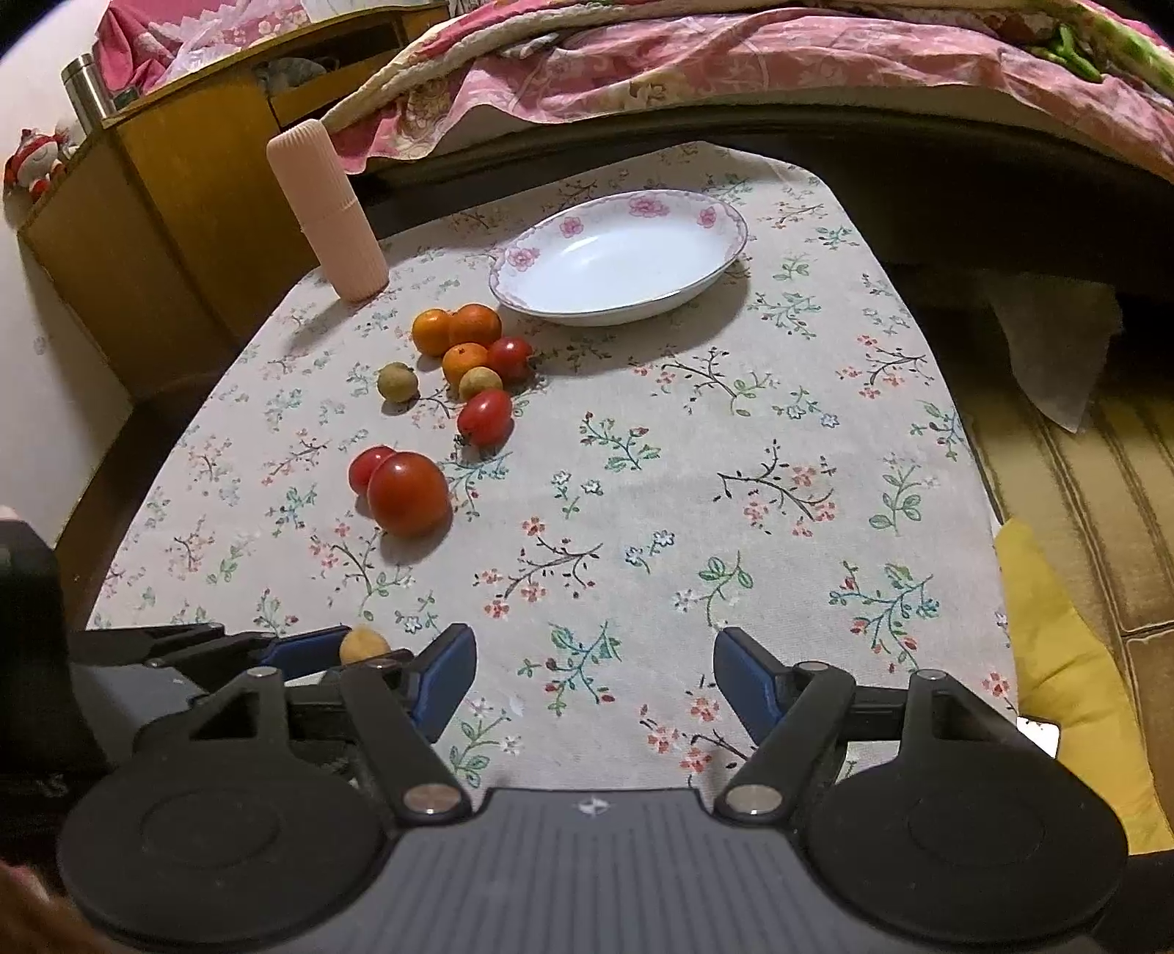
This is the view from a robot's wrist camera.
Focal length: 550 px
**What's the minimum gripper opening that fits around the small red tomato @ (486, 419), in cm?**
3.0 centimetres.

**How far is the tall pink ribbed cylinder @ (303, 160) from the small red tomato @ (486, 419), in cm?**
31.7 centimetres.

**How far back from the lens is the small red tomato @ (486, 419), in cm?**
29.1 centimetres.

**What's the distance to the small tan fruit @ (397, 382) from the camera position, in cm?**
33.6 centimetres.

